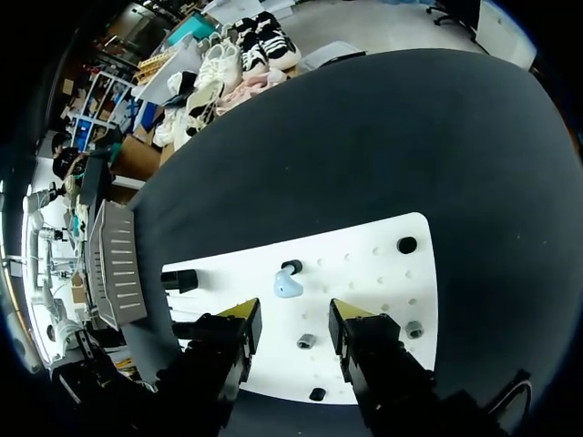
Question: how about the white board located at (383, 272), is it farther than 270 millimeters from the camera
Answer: no

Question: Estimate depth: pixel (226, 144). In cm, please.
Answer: around 19.1 centimeters

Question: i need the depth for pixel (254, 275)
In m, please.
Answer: around 0.155 meters

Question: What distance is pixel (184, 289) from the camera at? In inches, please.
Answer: around 6.1 inches

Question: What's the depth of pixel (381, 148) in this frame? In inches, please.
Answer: around 5.1 inches

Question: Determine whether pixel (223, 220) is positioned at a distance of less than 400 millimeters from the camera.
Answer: yes

